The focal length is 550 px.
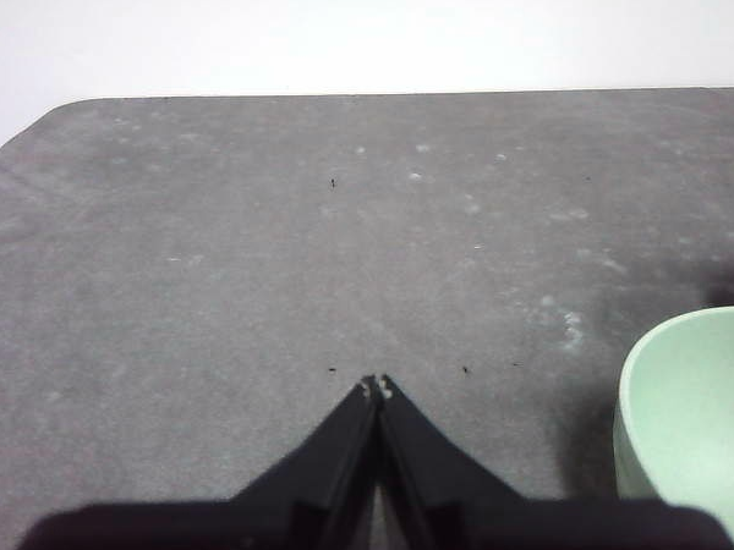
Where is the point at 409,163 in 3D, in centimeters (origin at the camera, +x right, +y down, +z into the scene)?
(4.2, -11.1, 54.8)

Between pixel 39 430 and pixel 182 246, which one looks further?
pixel 182 246

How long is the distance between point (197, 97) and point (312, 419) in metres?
0.589

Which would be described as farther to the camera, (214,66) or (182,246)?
(214,66)

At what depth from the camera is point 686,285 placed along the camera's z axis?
370 mm

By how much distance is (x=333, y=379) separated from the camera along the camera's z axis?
299 mm

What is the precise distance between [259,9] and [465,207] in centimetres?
40.8

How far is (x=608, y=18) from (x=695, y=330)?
624mm

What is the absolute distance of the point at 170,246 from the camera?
1.376ft

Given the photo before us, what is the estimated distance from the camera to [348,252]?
408 millimetres

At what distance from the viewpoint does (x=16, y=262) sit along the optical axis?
402 millimetres

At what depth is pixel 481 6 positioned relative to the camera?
0.698 meters

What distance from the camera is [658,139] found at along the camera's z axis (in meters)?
0.593

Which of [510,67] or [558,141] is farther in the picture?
[510,67]

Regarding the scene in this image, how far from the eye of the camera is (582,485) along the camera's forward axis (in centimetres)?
24.3

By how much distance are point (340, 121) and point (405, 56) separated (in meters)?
0.151

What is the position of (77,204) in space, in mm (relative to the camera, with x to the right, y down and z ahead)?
(-245, -60, 479)

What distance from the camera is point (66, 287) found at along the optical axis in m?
0.376

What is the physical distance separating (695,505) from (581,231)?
0.247m

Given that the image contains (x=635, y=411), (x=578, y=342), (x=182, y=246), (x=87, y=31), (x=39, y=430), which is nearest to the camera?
(x=635, y=411)

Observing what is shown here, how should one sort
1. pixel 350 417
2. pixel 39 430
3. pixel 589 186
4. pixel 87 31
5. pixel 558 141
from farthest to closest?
pixel 87 31
pixel 558 141
pixel 589 186
pixel 39 430
pixel 350 417

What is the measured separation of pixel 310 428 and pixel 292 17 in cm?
58.2

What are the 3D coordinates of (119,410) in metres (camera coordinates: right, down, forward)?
(-0.125, 0.069, 0.284)
